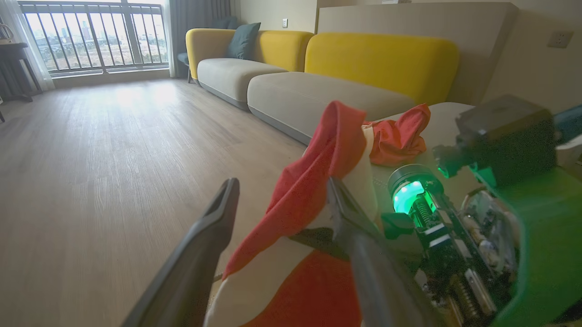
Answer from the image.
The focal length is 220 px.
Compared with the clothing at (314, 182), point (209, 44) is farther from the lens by 2549 millimetres.
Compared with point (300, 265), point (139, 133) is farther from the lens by 1391 millimetres.
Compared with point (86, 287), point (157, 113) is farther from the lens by 1306 millimetres.
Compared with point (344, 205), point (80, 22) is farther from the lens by 2548 millimetres.
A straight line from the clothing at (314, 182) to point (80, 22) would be 3993 millimetres long.
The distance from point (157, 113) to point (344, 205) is 2216 millimetres.
